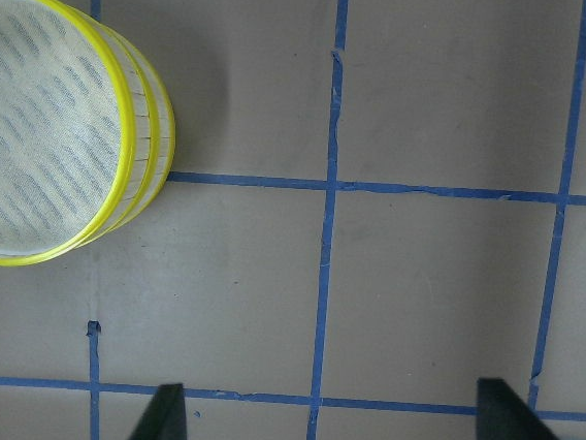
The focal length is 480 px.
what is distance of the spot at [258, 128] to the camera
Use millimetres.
483 mm, roughly.

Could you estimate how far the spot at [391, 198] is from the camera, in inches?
Estimated at 19.3 in.

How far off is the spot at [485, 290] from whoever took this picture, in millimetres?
504 mm or so.

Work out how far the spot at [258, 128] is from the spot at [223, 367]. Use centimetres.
About 25.9 cm, straight-line.

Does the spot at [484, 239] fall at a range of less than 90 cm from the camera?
yes

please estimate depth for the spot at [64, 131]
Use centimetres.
It's roughly 40.3 cm from the lens.

